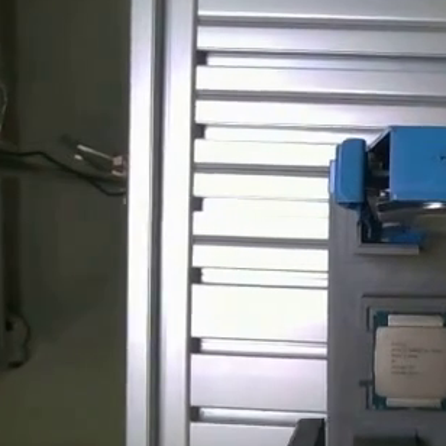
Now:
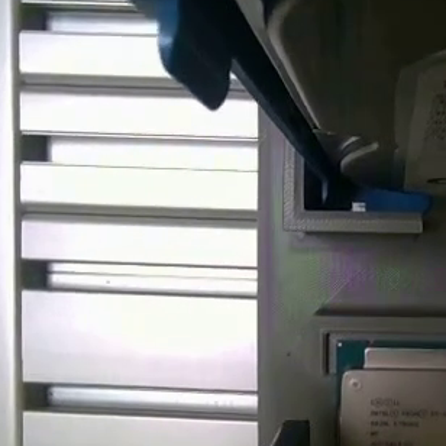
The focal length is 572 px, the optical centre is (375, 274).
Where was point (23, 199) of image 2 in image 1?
[193, 233]
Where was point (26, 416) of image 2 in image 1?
[193, 358]
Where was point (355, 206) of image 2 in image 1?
[383, 239]
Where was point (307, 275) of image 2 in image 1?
[356, 276]
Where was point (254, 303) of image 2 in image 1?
[325, 291]
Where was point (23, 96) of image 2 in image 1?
[196, 174]
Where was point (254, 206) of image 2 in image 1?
[326, 237]
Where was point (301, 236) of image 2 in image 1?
[354, 255]
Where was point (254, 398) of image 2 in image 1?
[323, 346]
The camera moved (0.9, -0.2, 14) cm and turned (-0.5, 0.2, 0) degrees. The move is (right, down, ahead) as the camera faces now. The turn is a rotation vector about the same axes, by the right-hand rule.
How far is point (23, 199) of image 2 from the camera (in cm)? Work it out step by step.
In image 1: (193, 233)
Lens distortion: small
Corrected for the turn = (193, 233) rotated by (0.5, -0.2, 0) degrees = (191, 228)
Disparity in x = 191 - 23 = 168 px
Pixels from centre = 191 - 375 = -184 px
Depth = (focal length · move right - pixels from centre · move ahead) / disparity = (572 · 0.9 - (-184) · 14) / 168 = (514.8 - (-2576)) / 168 = 3090.8 / 168 = 18.4 cm
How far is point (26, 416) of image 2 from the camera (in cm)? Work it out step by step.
In image 1: (193, 358)
Lens distortion: small
Corrected for the turn = (193, 358) rotated by (0.5, -0.2, 0) degrees = (191, 353)
Disparity in x = 191 - 26 = 165 px
Pixels from centre = 191 - 375 = -184 px
Depth = (focal length · move right - pixels from centre · move ahead) / disparity = (572 · 0.9 - (-184) · 14) / 165 = (514.8 - (-2576)) / 165 = 3090.8 / 165 = 18.7 cm
